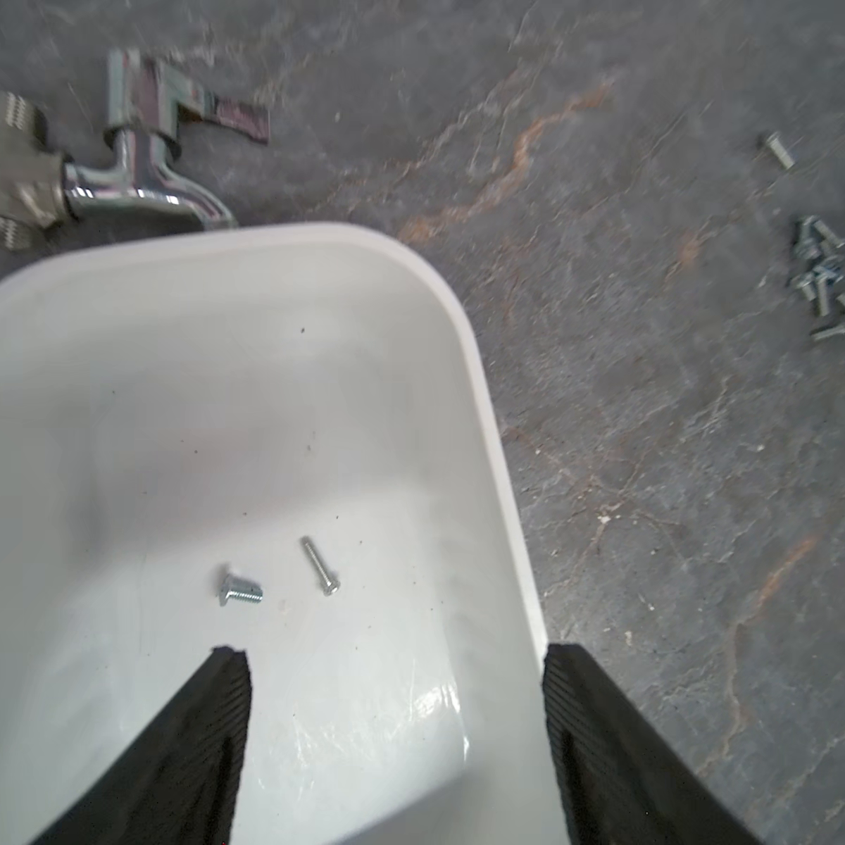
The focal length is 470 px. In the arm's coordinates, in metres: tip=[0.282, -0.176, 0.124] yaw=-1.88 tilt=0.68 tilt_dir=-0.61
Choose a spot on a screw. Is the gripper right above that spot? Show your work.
Screw: at (310, 550)
Spot straight below the gripper: (329, 584)
Offset right in the image ~ -0.008 m
Offset up in the image ~ 0.013 m
Image right, in the arm's axes = (cos(yaw), sin(yaw)) = (cos(-1.88), sin(-1.88)) = (-0.304, -0.953)
Image up, in the arm's axes = (-sin(yaw), cos(yaw)) = (0.953, -0.304)
Move = offset right * image right + offset up * image up = -0.008 * (-0.304, -0.953) + 0.013 * (0.953, -0.304) = (0.015, 0.004) m
Target = tip + move = (0.282, -0.176) + (0.015, 0.004) = (0.297, -0.172) m
Distance to move = sqrt(0.015**2 + 0.004**2) = 0.016 m
Lined up (within 0.02 m)? 0.016 < 0.02, so yes
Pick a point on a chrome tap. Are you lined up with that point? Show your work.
Chrome tap: at (33, 191)
Spot straight below the gripper: (329, 584)
Offset right in the image ~ -0.116 m
Offset up in the image ~ 0.139 m
Image right, in the arm's axes = (cos(yaw), sin(yaw)) = (cos(-1.88), sin(-1.88)) = (-0.304, -0.953)
Image up, in the arm's axes = (-sin(yaw), cos(yaw)) = (0.953, -0.304)
Move = offset right * image right + offset up * image up = -0.116 * (-0.304, -0.953) + 0.139 * (0.953, -0.304) = (0.168, 0.068) m
Target = tip + move = (0.282, -0.176) + (0.168, 0.068) = (0.450, -0.108) m
Distance to move = sqrt(0.168**2 + 0.068**2) = 0.181 m
Lined up (within 0.02 m)? 0.181 >= 0.02, so no
